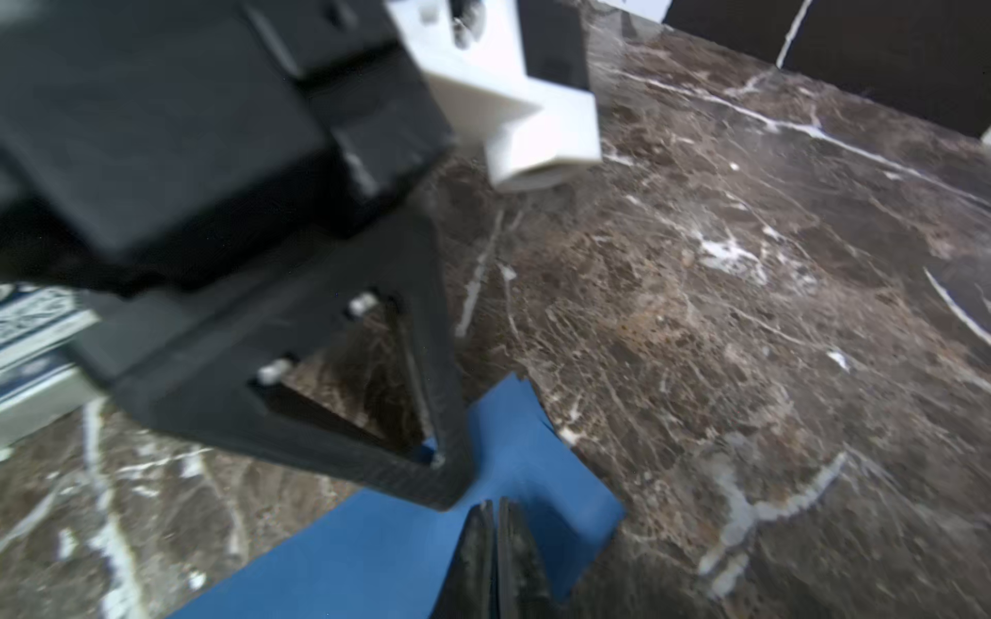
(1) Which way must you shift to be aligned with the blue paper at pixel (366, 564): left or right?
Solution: left
